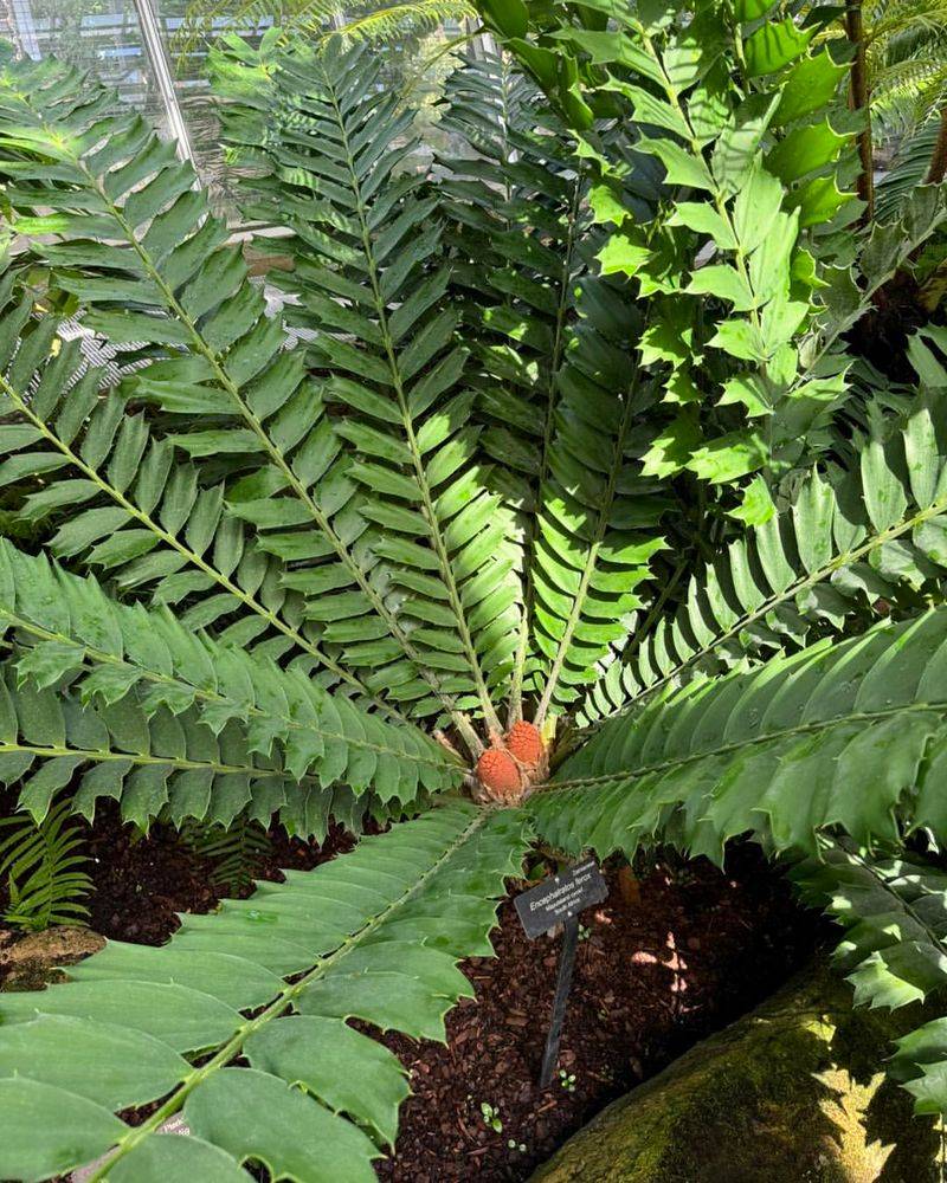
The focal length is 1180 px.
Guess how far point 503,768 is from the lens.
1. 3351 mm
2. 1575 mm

2. 1575 mm

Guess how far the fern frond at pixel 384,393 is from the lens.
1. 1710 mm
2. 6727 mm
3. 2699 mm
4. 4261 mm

1. 1710 mm

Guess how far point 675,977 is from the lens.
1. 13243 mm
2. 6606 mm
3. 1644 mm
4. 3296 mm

3. 1644 mm

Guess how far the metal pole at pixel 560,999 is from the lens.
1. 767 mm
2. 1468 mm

2. 1468 mm

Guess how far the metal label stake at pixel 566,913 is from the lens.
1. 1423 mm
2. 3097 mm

1. 1423 mm

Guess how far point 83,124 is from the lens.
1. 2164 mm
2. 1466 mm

2. 1466 mm

